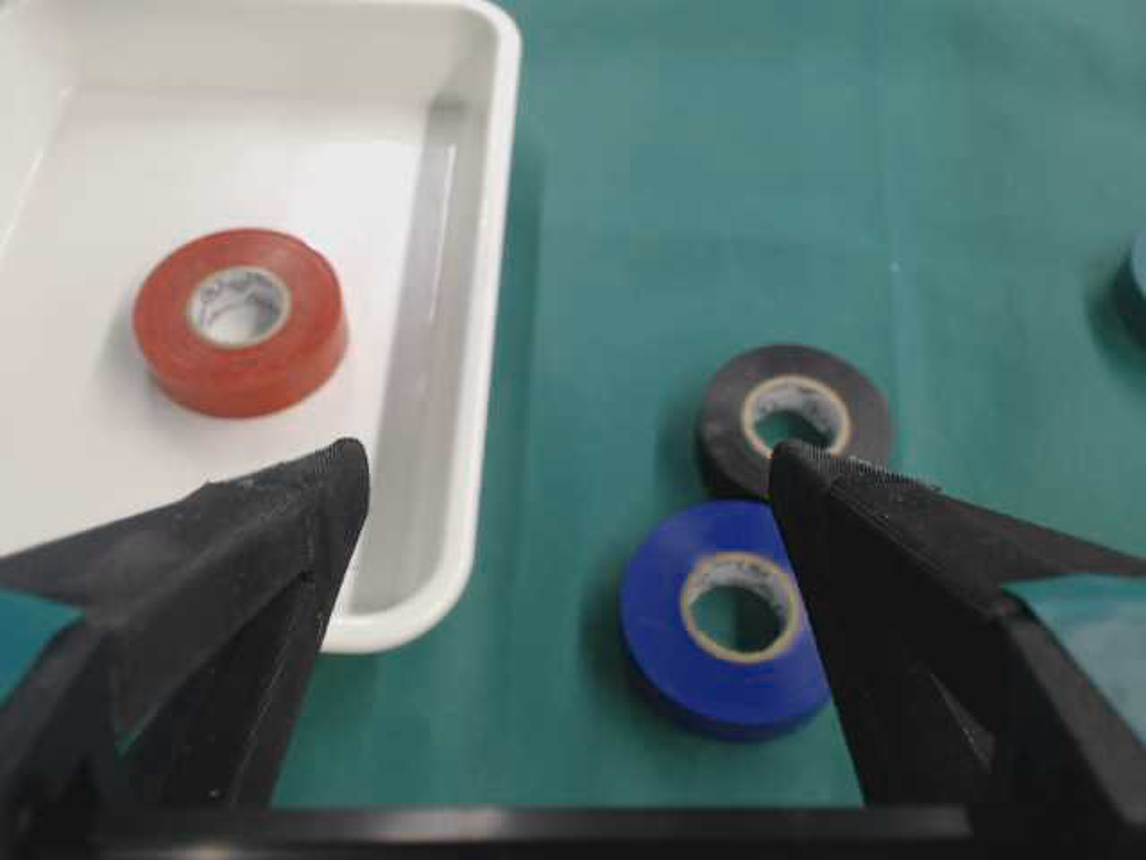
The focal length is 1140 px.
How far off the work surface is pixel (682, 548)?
19mm
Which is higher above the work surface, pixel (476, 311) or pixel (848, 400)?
Pixel (476, 311)
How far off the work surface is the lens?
350mm
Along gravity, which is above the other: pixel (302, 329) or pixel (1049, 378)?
Pixel (302, 329)
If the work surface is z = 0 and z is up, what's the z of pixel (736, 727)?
15mm
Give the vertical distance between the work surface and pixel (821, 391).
17mm
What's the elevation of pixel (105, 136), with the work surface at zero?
0mm
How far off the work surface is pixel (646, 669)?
20mm
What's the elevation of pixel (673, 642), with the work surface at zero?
19mm
